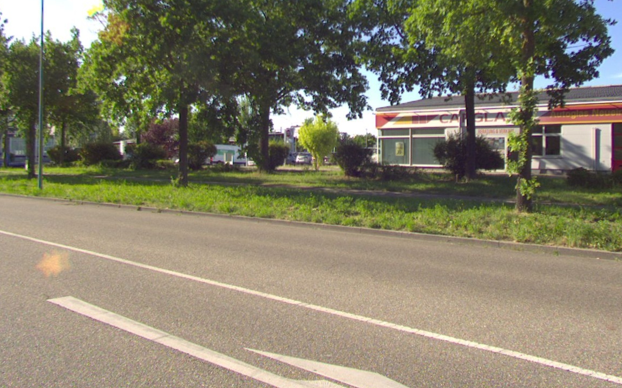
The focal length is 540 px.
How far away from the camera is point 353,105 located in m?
29.6

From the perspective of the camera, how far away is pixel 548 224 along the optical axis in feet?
33.4

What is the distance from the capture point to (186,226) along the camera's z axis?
12.9m

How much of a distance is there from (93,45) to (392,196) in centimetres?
1278

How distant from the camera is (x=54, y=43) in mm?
26682

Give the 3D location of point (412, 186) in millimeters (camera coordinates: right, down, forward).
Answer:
(4031, -292, 21466)

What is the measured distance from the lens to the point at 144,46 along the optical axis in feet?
54.3

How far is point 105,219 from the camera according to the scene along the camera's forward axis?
14.2 meters

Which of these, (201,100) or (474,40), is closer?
(474,40)

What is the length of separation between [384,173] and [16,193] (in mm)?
15898

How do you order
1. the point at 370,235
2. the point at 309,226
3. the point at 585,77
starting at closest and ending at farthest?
the point at 370,235 < the point at 309,226 < the point at 585,77

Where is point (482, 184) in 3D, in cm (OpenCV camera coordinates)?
(658, -36, 2067)

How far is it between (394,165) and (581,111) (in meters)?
12.2

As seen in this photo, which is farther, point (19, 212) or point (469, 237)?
point (19, 212)

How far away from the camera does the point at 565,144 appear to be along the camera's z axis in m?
29.4

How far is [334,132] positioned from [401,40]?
20.6 metres

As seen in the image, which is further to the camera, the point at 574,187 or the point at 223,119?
the point at 574,187

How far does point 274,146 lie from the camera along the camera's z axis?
3008 cm

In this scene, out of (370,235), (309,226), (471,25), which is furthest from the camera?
(471,25)

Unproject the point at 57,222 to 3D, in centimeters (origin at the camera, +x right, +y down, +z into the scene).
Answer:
(-610, 67, 1320)

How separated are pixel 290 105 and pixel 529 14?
1918 cm

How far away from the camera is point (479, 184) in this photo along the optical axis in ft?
67.7

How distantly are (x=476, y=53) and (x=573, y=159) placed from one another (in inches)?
714
